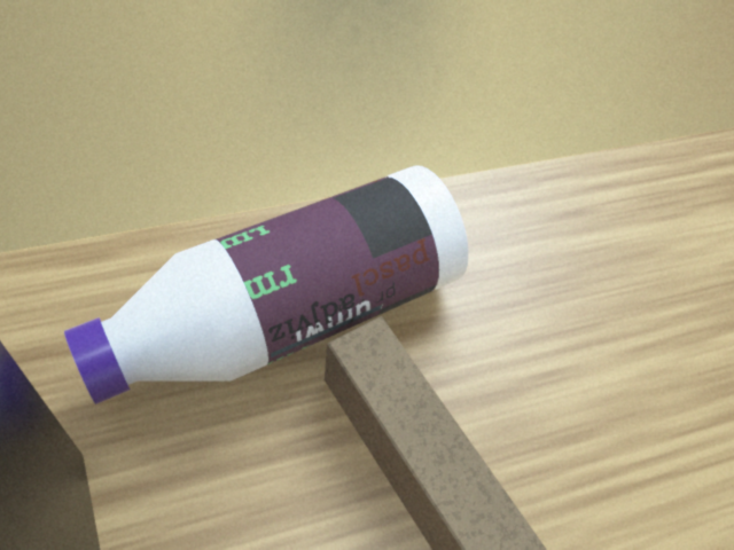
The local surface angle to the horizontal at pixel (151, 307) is 25°.
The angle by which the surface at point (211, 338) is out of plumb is 38°.
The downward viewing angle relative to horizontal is 57°.
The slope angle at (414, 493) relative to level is 90°.
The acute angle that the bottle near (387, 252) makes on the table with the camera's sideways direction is 29°.
